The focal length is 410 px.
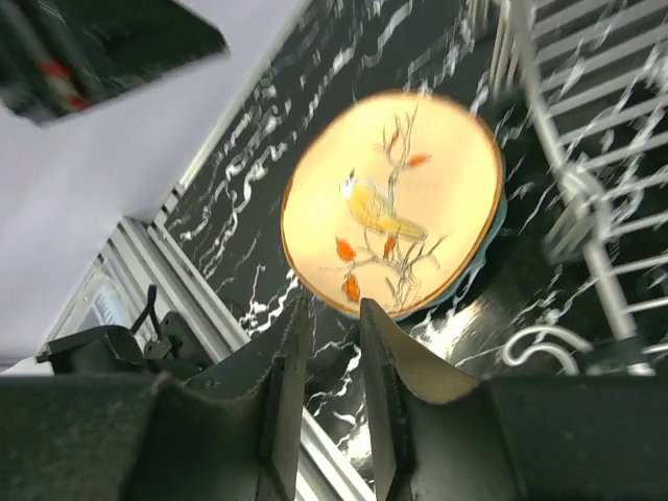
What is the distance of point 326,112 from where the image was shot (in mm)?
451

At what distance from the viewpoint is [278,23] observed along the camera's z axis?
0.536 meters

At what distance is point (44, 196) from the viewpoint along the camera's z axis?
53.4 centimetres

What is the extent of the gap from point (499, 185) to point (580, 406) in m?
0.283

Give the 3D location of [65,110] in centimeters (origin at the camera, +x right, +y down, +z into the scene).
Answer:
(-13.1, -6.9, 19.4)

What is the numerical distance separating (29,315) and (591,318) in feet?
2.380

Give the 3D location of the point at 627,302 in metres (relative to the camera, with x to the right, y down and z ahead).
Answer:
(0.192, 0.031, 0.269)

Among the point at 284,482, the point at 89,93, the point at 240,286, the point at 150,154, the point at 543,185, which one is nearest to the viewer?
the point at 284,482

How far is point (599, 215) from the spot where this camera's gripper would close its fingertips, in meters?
0.137

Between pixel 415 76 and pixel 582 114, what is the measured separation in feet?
0.519

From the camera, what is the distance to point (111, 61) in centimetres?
17.6

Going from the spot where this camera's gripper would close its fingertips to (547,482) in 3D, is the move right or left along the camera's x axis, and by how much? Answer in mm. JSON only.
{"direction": "right", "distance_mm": 17}

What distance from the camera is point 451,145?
331 mm

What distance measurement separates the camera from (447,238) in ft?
1.045

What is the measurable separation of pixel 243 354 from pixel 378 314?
45 millimetres

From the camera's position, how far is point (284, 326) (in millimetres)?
112

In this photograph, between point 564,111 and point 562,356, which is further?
point 564,111

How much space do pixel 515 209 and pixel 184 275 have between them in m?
0.401

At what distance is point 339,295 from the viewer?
1.138ft

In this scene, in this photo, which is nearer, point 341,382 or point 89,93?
point 89,93

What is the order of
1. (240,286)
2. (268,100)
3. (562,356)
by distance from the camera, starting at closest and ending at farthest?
(562,356)
(240,286)
(268,100)

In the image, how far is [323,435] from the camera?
35.8 cm

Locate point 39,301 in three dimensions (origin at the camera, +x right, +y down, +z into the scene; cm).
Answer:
(-45.1, 7.0, 61.0)

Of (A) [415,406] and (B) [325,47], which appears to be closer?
(A) [415,406]

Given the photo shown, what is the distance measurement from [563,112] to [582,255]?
117mm

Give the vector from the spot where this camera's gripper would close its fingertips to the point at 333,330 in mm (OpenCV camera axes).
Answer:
(-3, 50, 231)

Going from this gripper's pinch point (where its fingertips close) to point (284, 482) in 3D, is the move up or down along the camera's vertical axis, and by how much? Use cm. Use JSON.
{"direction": "down", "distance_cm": 2.9}
